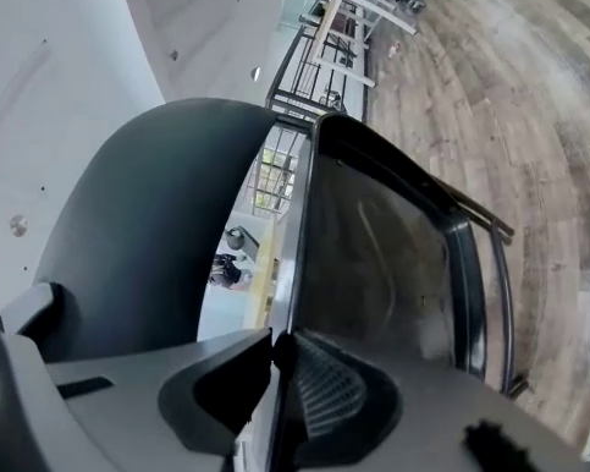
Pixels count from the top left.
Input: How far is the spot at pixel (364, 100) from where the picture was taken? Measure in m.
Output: 1.66 m
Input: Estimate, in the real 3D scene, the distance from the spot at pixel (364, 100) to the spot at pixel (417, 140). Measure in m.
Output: 1.14 m
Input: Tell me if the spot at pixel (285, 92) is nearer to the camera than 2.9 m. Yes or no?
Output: yes
